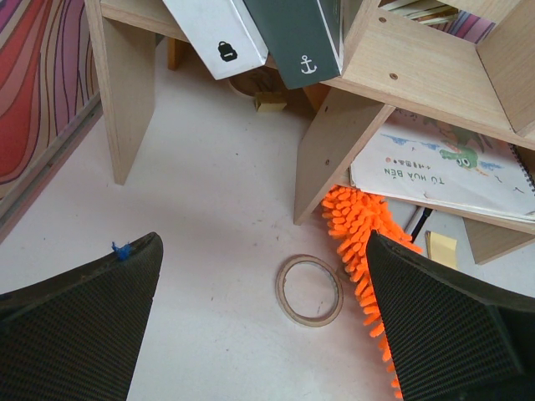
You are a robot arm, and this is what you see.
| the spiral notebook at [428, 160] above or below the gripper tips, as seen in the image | Above |
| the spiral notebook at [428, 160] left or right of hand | Right |
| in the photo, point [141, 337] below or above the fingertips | Below |
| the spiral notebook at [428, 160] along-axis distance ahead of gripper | 23.3 cm |
